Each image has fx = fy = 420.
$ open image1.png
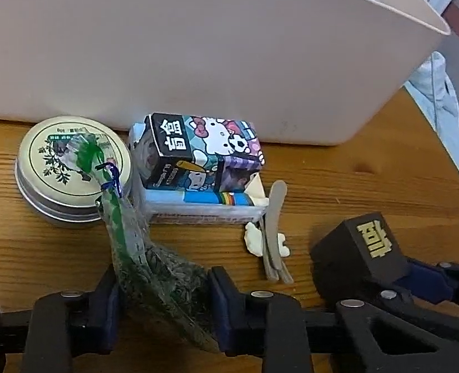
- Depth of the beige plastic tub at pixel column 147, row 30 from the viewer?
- 0.151 metres
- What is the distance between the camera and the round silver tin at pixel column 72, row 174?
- 0.164 metres
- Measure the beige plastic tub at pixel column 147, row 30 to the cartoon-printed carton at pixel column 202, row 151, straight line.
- 0.054 metres
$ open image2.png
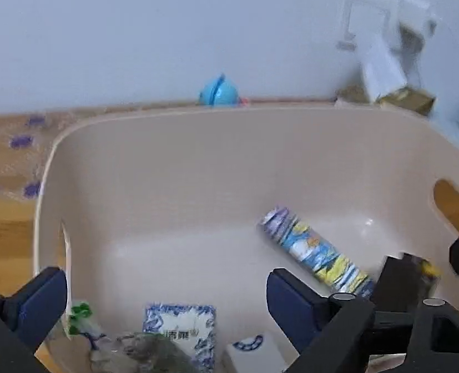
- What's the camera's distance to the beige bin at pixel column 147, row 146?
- 0.285 metres
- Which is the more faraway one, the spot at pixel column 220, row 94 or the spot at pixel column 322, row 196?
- The spot at pixel column 220, row 94
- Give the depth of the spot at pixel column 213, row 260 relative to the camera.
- 0.329 metres
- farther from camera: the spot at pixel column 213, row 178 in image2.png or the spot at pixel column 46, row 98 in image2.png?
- The spot at pixel column 46, row 98 in image2.png
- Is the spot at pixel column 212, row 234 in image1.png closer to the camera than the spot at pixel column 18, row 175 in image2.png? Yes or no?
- Yes
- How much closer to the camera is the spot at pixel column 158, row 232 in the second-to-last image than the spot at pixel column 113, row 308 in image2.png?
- 0.093 metres
